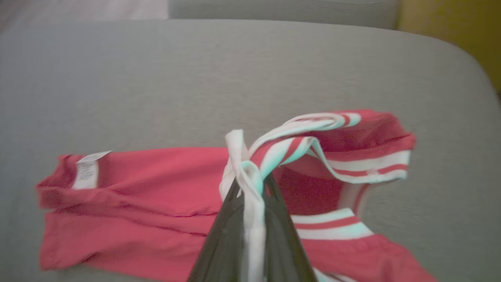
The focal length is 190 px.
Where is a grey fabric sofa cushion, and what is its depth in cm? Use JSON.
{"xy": [366, 13], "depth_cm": 40.9}
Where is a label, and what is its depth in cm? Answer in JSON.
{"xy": [87, 167], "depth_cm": 22.7}
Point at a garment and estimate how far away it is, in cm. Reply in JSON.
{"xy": [127, 227], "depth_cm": 21.4}
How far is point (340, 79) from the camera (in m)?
0.27
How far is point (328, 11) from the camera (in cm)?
41.5
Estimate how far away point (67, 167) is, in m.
0.23
